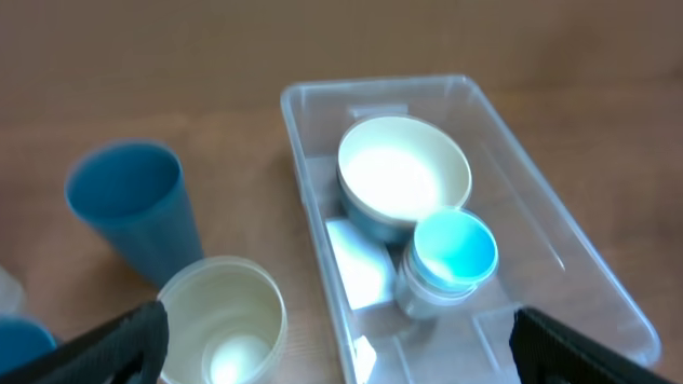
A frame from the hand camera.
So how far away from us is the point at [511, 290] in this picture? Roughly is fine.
459 mm
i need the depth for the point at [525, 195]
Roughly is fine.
424 mm
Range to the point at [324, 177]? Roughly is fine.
529 mm
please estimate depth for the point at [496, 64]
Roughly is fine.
671 mm
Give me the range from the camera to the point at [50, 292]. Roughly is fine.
396 mm
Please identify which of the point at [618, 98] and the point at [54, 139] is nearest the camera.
the point at [54, 139]
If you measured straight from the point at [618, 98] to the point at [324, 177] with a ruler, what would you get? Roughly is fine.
680 mm
